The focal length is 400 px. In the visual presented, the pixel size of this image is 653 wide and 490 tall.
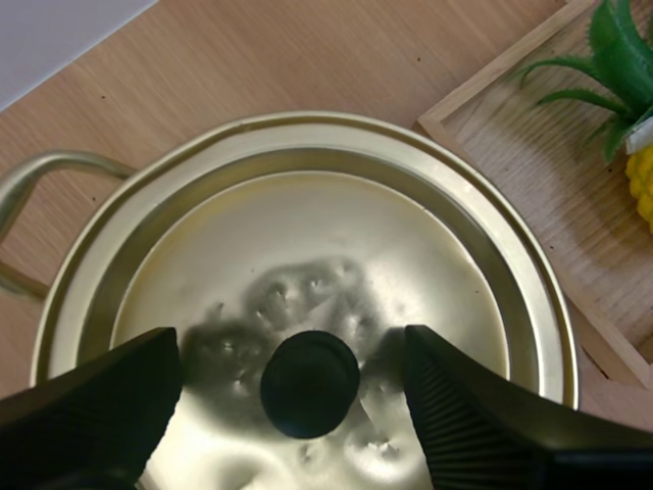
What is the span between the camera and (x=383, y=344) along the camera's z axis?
0.125m

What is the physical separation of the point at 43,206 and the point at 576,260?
0.274 metres

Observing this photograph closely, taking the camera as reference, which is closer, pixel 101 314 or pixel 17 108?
pixel 101 314

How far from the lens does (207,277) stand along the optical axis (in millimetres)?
131

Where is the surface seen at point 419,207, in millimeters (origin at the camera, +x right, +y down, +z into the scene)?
(30, -11, 137)

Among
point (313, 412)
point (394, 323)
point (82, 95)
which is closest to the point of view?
point (313, 412)

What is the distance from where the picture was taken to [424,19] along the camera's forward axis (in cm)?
22.1

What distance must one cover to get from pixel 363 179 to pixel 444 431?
83mm

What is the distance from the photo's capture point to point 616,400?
19.7 cm

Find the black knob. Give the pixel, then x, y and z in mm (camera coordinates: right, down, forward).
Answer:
(309, 382), at (-5, 36, 99)

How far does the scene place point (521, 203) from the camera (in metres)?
0.200

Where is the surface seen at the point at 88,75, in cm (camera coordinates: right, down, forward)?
(-13.3, -9.0, 21.5)

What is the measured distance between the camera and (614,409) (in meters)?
0.196

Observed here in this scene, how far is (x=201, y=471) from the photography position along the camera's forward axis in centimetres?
12.2

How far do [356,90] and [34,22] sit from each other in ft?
0.520

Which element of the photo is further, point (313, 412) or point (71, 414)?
point (313, 412)

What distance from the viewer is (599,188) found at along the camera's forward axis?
201 mm

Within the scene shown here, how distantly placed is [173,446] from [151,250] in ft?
0.205
